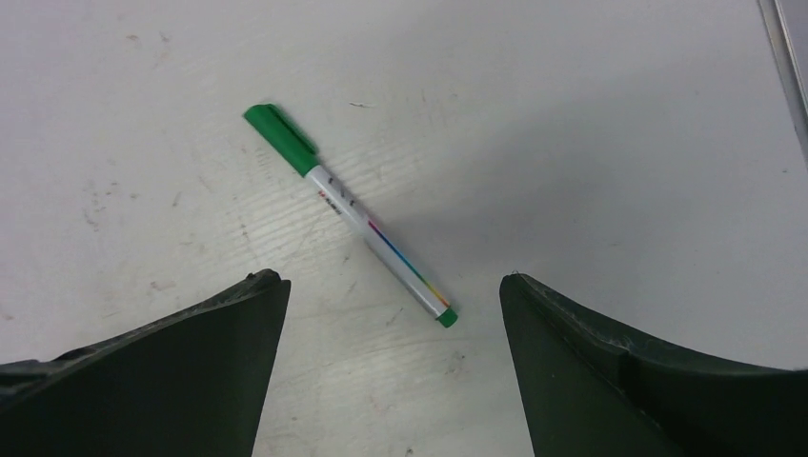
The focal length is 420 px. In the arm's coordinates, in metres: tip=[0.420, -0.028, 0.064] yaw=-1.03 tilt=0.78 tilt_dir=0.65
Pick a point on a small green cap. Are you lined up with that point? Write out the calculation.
Small green cap: pixel (265, 116)
Going straight down, the gripper lands at: (407, 252)
Gap right in the picture ~ -0.068 m
Gap up in the picture ~ 0.066 m
Picture right, in the arm's axes = (cos(yaw), sin(yaw)) = (cos(-1.03), sin(-1.03)) = (0.515, -0.857)
Picture up, in the arm's axes = (-sin(yaw), cos(yaw)) = (0.857, 0.515)
Move = gap right * picture right + gap up * picture up = -0.068 * (0.515, -0.857) + 0.066 * (0.857, 0.515) = (0.022, 0.092) m
New position = tip + move = (0.420, -0.028) + (0.022, 0.092) = (0.442, 0.064) m
Length of the move = sqrt(0.022**2 + 0.092**2) = 0.095 m
Lined up (within 0.02 m)? 0.095 >= 0.02, so no
